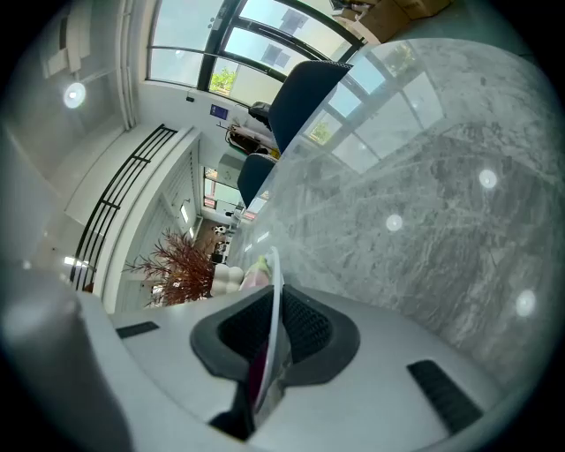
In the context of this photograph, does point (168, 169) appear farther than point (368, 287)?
Yes

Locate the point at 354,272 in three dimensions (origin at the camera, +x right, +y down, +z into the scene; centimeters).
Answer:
(5.3, 3.6, 8.6)

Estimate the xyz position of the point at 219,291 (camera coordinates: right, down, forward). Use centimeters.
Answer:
(-16.3, 18.2, 30.9)

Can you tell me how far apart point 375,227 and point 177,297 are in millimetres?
421

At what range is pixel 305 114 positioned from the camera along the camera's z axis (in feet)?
1.274

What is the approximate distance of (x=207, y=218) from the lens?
16.409 ft

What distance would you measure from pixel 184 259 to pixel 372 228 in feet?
1.166

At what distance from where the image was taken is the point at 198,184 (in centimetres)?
453.4

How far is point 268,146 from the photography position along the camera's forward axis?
2875 mm

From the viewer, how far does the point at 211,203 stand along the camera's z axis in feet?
16.434

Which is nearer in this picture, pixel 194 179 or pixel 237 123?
pixel 237 123

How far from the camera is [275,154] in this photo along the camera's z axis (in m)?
3.142

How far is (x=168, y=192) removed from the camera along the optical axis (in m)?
2.902

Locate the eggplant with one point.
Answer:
(257, 271)

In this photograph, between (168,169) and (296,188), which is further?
(168,169)

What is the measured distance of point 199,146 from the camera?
132.32 inches

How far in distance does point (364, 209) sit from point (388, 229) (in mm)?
27

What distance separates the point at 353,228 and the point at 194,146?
4642mm
